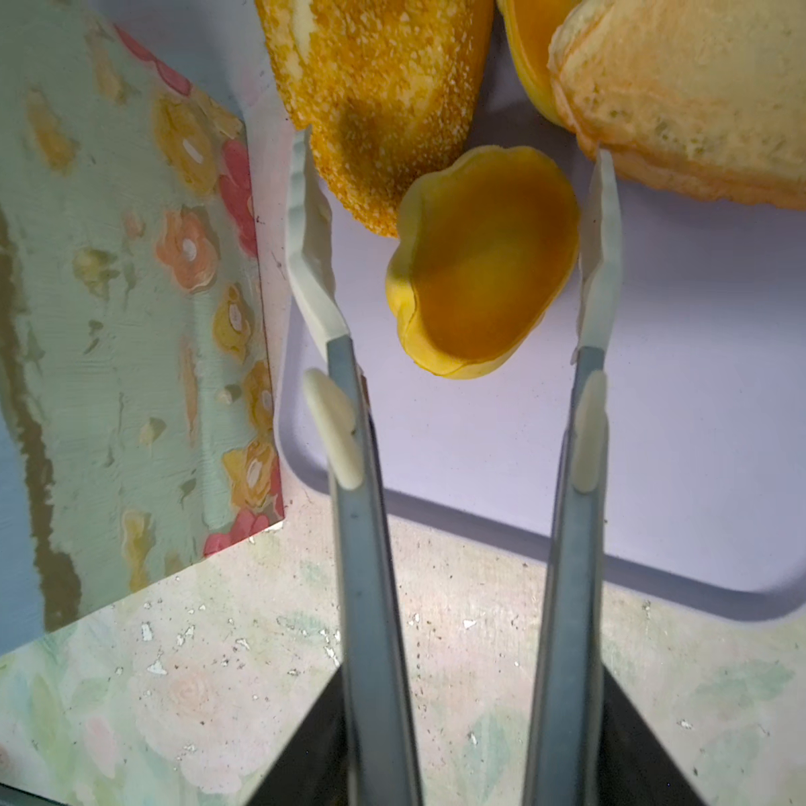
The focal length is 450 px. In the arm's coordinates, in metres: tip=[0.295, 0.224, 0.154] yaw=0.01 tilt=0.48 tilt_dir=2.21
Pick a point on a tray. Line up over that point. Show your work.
Tray: pixel (769, 306)
Where the gripper would land: (459, 682)
Offset right in the image ≈ 0.095 m
Offset up in the image ≈ 0.088 m
Image right, in the arm's axes = (cos(yaw), sin(yaw)) = (cos(0.01), sin(0.01)) = (1.000, 0.010)
Image up, in the arm's axes = (-sin(yaw), cos(yaw)) = (-0.010, 1.000)
Move = offset right × image right + offset up × image up = 0.095 × (1.000, 0.010) + 0.088 × (-0.010, 1.000) = (0.094, 0.089) m
New position = tip + move = (0.295, 0.224) + (0.094, 0.089) = (0.389, 0.313) m
Distance to move = √(0.094² + 0.089²) = 0.129 m
Lined up before moving (within 0.02 m)? 0.129 ≥ 0.02, so no
